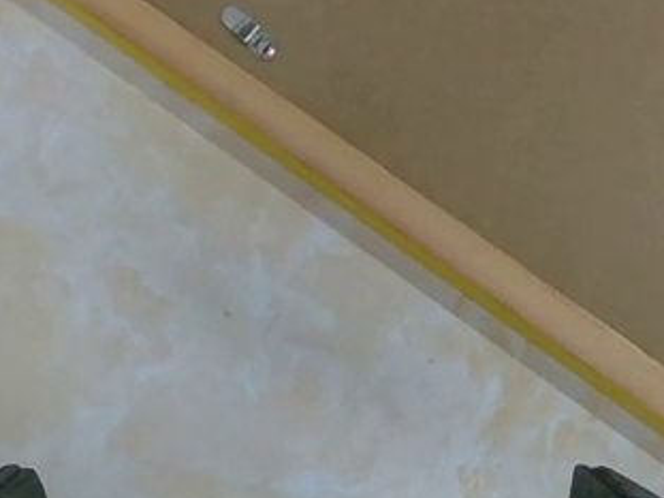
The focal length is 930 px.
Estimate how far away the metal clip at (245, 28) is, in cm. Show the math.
True size ≈ 2.5 cm
Endpoints: (225, 9), (274, 57)
Apparent size = √((274 - 225)² + (57 - 9)²) = 69 px
Depth = focal length × true size / apparent size = 930 × 2.5 / 69 = 33.7 cm
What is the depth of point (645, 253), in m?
0.316
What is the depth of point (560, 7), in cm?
32.7
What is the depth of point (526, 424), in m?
0.315
